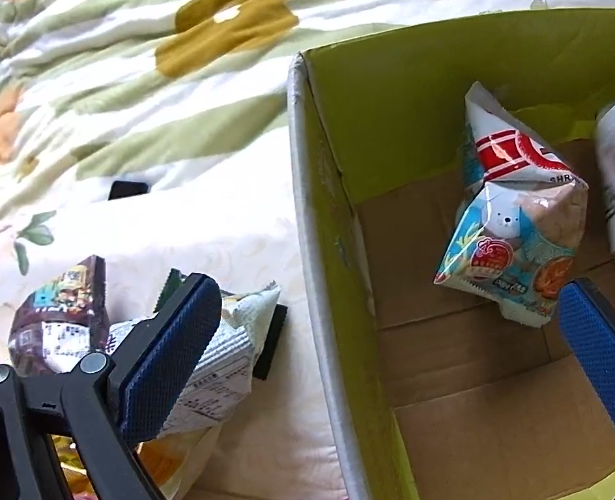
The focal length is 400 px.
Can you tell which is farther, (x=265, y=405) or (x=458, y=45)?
(x=265, y=405)

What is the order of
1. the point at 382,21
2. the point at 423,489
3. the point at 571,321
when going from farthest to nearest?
the point at 382,21 → the point at 423,489 → the point at 571,321

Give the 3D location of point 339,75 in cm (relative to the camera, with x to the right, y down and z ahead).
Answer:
(1.6, -9.5, 20.5)

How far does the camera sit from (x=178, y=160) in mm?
570

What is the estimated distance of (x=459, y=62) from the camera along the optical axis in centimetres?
20.5

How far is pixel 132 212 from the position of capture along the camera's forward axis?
0.35m

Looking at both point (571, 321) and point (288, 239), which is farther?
point (288, 239)

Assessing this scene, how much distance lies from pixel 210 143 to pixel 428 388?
45.2 cm

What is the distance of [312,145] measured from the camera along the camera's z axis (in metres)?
0.19

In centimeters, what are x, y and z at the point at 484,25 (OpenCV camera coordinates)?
(9.7, -12.5, 18.4)

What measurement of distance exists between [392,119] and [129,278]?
0.25m

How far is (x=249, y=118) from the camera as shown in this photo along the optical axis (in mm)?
565

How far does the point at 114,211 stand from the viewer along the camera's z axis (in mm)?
359

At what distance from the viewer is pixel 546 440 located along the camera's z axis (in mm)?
228

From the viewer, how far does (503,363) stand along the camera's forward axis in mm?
256

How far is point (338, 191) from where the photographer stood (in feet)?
0.80

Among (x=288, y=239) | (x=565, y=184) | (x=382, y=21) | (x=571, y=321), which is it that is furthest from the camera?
(x=382, y=21)

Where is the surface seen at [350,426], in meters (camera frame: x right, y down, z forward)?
(0.013, 0.067, 0.141)

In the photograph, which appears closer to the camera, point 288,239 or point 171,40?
point 288,239

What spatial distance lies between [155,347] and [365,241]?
0.719 feet

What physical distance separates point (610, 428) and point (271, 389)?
0.822 ft

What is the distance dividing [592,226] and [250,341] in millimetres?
267

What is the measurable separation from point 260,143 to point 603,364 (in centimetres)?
52.6
